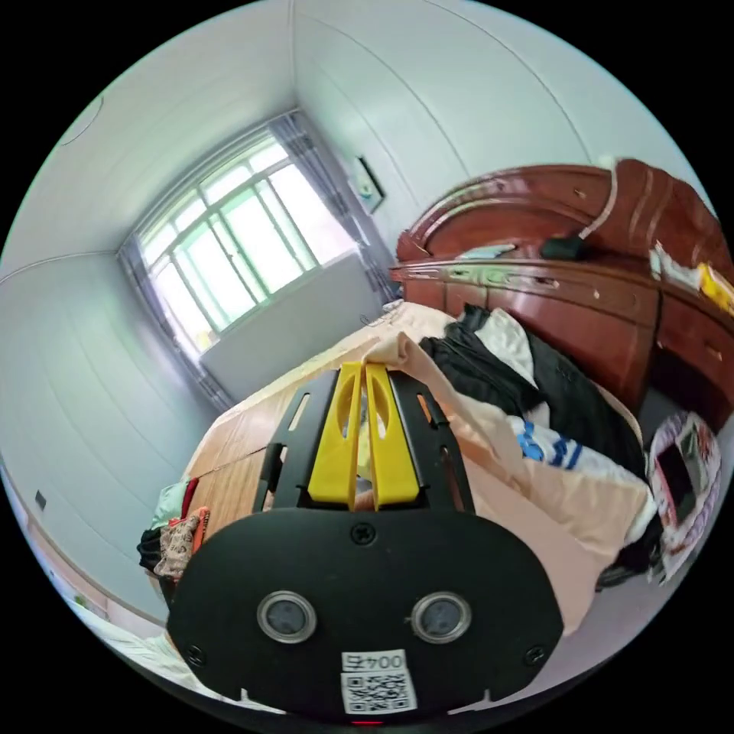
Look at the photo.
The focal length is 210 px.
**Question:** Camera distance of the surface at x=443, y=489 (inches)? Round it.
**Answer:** 2in

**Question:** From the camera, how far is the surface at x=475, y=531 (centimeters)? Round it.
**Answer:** 4cm

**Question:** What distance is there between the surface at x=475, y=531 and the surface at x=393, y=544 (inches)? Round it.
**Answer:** 1in

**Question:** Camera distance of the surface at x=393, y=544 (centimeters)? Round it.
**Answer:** 4cm

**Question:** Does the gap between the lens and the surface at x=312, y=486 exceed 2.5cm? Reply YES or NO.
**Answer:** YES

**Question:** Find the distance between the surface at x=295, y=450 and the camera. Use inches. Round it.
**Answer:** 3in

